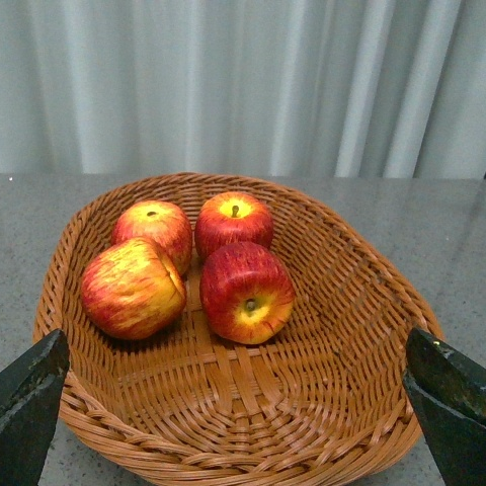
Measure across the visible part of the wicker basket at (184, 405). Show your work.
True size ≈ 23.1 cm
Edge pixels: (34, 329), (439, 329)
Apparent size = 439 − 34 = 405 px
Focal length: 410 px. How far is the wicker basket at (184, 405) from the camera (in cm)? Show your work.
Distance = focal length × true size ÷ apparent size = 410 × 23.1 ÷ 405 = 23.4 cm
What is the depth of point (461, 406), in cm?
7.9
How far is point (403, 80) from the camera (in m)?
0.59
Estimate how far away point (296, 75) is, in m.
0.56
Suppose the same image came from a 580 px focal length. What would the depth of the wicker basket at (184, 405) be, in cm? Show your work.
Distance = focal length × true size ÷ apparent size = 580 × 23.1 ÷ 405 = 33.1 cm
